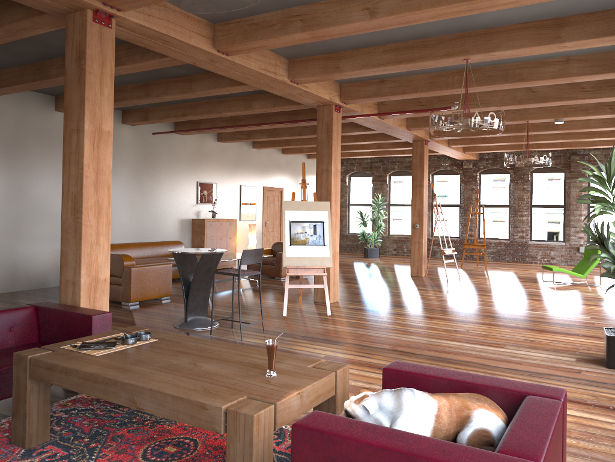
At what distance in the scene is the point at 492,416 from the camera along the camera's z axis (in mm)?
2242

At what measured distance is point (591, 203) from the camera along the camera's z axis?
5.06 meters

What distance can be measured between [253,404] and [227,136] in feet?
36.7

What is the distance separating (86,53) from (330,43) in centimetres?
285

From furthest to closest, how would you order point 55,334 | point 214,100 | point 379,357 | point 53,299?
point 214,100 → point 53,299 → point 379,357 → point 55,334

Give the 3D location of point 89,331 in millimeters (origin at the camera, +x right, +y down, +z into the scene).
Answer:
(-1652, 947, 4025)

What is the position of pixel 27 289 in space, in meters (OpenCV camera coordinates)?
(-4.77, 1.42, 9.07)

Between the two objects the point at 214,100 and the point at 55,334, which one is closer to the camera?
the point at 55,334

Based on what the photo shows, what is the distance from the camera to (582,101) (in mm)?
7897

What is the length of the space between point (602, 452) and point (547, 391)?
3.80 ft

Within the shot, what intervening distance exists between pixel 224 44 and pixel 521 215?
486 inches

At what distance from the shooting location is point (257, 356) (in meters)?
3.13

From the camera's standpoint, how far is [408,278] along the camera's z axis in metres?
11.7

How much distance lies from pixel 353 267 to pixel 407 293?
4.35 meters

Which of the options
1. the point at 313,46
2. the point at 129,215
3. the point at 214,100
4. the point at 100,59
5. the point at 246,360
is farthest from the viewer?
the point at 129,215

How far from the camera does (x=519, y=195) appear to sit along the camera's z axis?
15539mm

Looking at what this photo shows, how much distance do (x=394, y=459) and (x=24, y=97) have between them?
9.20 meters

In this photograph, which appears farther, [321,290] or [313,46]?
[321,290]

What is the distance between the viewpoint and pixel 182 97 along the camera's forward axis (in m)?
8.15

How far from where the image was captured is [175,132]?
36.4 ft

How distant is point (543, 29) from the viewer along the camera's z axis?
537 centimetres

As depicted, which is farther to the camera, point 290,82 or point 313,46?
point 290,82

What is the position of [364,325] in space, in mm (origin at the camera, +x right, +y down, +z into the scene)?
(711, 1492, 6661)
